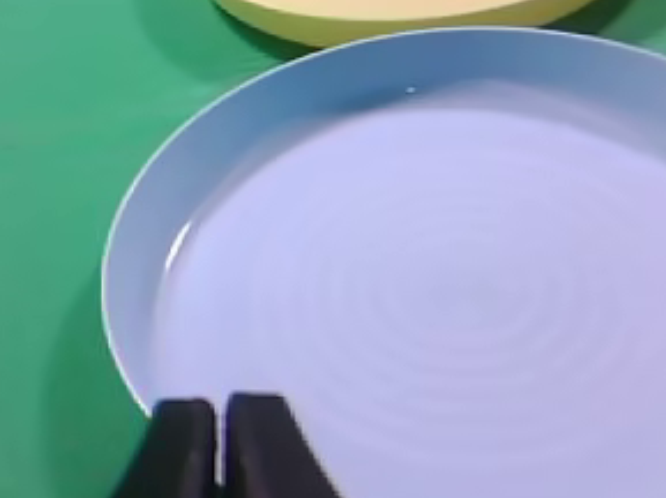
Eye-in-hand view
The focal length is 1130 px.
what is distance of the point at (x=339, y=416) to the camera
(A) 170 mm
(B) 295 mm
B
The point at (x=291, y=164) and the point at (x=14, y=8): which one is nearer to the camera?
(A) the point at (x=291, y=164)
(B) the point at (x=14, y=8)
A
How far back is the point at (x=478, y=24) relative to the point at (x=646, y=351), as seen by the camera?
(A) 452 mm
(B) 211 mm
(C) 966 mm
(D) 99 mm
D
what depth is the point at (x=3, y=118) at
(A) 204 mm
(B) 409 mm
(C) 819 mm
B
Depth estimate for the point at (x=26, y=146), please.
(A) 578 mm
(B) 396 mm
B
